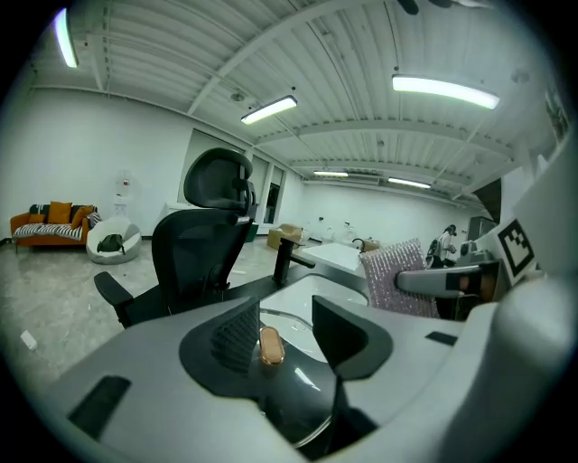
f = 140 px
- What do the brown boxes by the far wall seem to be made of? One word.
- Cardboard
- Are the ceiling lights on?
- Yes, the ceiling lights are on.
- Can you tell how far the spot at (269, 346) is from the camera? [cm] Answer in a sentence.
- The distance from the camera to the spot at (269, 346) is 18 cm.
- What depth would a depth sensor at the camera report for pixel (325, 318)? [cm] Answer in a sentence.
- Pixel (325, 318) is at a depth of 7 cm.
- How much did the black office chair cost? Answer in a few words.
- Can't tell from the photo.
- Where along the depth axis is pixel (411, 249), counting from the camera? [cm] Answer in a sentence.
- The distance from the camera to pixel (411, 249) is 15 cm.
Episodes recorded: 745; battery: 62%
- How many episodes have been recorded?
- 745 episodes have been recorded.
- For pixel (223, 132) and pixel (343, 178), which is farther from the camera? Answer in a sentence.
- Of pixel (223, 132) and pixel (343, 178), the more distant from the viewpoint is pixel (343, 178).
